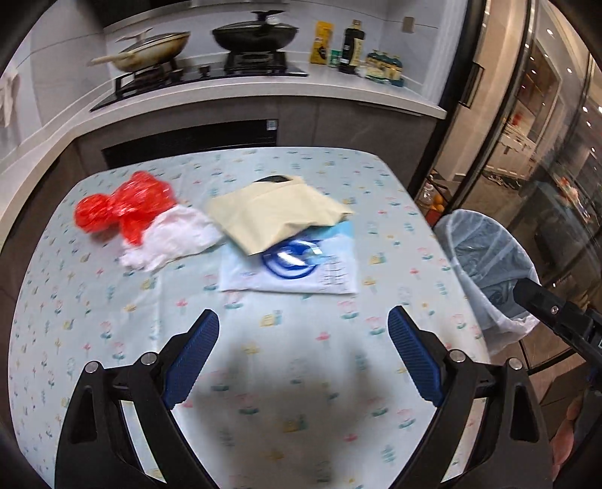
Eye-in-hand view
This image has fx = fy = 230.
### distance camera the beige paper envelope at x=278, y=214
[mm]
208 millimeters or so.

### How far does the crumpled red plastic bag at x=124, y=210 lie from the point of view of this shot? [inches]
The crumpled red plastic bag at x=124, y=210 sits about 8.0 inches away.

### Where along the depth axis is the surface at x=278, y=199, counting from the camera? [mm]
222 millimeters from the camera.

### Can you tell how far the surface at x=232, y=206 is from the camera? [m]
Approximately 0.223 meters.

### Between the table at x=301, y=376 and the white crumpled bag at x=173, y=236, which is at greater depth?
The white crumpled bag is the more distant one.

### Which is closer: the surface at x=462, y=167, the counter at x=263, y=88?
the counter at x=263, y=88

